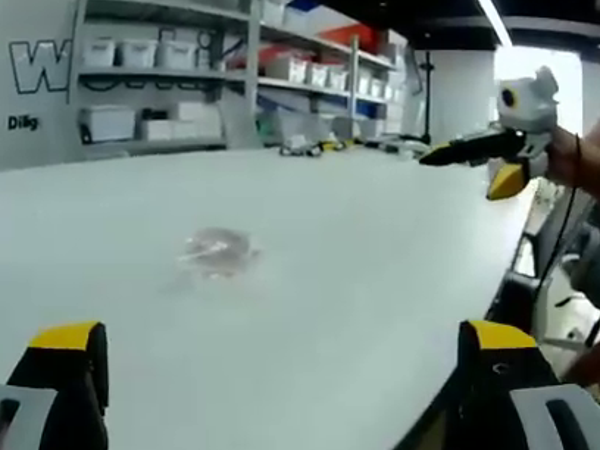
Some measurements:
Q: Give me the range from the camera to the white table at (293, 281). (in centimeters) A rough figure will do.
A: 32cm.
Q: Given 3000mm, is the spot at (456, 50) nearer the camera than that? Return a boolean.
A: False
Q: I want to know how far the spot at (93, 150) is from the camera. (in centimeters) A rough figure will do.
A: 192cm.
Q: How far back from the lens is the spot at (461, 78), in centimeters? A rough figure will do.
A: 447cm.
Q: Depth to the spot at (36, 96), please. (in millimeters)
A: 1570mm.
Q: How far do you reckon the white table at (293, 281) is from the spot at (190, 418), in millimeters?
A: 187mm.
